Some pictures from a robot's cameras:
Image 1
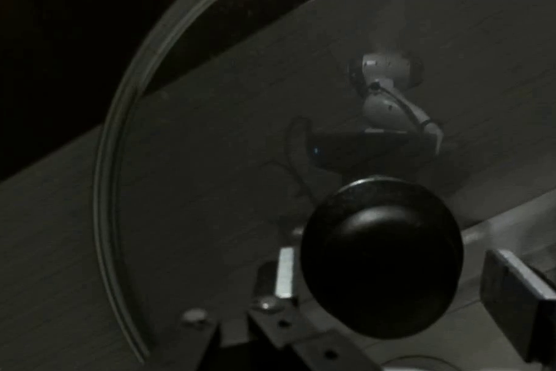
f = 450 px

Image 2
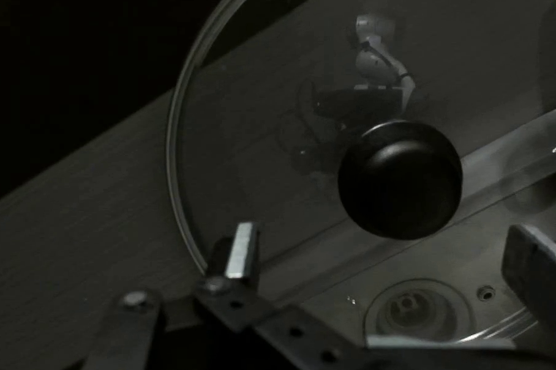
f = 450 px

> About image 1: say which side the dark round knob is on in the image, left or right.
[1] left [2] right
[2]
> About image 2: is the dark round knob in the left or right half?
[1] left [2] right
[2]
